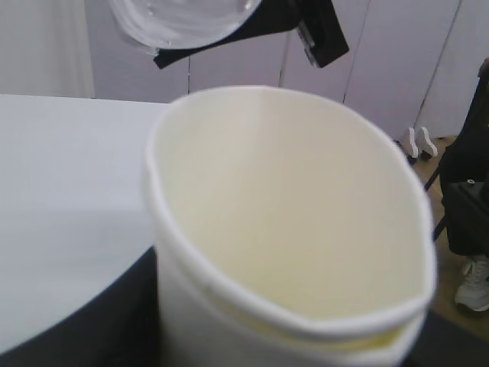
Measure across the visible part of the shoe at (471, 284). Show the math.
Real size ≈ 16.9 cm
Edges: (471, 258), (471, 310)
Size in pixels = 310 − 258 = 52 px
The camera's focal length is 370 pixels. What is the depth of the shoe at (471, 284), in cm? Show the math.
Depth = focal length × real size / size in pixels = 370 × 16.9 / 52 = 120.2 cm
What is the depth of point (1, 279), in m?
0.254
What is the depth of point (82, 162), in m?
0.378
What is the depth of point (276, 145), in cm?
11.0
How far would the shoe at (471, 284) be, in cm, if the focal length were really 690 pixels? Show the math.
Depth = focal length × real size / size in pixels = 690 × 16.9 / 52 = 224.2 cm
